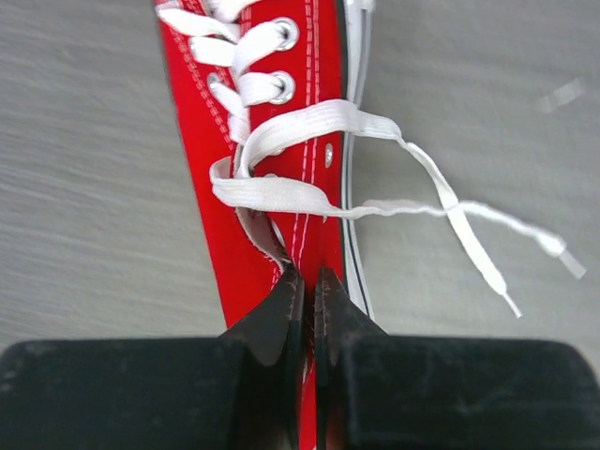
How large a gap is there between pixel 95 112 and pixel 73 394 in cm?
25.4

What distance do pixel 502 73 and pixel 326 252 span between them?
16.2cm

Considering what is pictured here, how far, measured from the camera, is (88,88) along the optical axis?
9.66 inches

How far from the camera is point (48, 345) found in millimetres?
34

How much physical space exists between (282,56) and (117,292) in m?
0.211

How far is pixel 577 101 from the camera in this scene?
8.50 inches

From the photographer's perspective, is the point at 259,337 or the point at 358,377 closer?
the point at 358,377

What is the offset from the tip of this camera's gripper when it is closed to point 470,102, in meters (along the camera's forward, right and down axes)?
(0.073, 0.093, -0.087)

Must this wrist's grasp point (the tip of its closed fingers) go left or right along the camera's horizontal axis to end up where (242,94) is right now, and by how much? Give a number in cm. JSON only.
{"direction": "left", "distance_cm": 2.0}

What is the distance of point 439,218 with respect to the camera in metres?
0.239

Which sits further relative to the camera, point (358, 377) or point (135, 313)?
point (135, 313)

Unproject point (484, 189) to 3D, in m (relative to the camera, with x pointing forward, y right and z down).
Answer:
(0.232, 0.108, -0.021)

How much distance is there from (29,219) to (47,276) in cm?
3.9

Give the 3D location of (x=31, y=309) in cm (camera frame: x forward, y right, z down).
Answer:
(28.4, -18.5, 5.9)

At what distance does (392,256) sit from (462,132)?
0.272 ft

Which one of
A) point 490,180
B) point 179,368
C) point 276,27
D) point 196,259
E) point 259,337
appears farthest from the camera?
point 196,259

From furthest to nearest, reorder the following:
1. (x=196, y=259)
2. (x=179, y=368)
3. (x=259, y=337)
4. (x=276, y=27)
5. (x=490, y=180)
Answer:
(x=196, y=259) → (x=490, y=180) → (x=276, y=27) → (x=259, y=337) → (x=179, y=368)

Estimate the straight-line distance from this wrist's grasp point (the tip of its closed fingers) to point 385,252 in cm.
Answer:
11.0

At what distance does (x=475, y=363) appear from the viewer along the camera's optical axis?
33 mm

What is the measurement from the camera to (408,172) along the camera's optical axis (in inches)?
9.25

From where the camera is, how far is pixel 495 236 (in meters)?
0.237

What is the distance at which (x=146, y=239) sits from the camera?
263 mm

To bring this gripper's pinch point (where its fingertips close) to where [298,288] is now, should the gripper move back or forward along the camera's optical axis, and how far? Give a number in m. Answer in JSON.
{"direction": "back", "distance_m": 0.025}

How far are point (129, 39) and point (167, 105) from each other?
4.2 centimetres

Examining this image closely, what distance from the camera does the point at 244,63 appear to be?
0.127m

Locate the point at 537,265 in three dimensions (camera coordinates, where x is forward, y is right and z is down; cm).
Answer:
(23.9, 14.4, 2.5)

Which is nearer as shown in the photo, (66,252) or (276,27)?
(276,27)
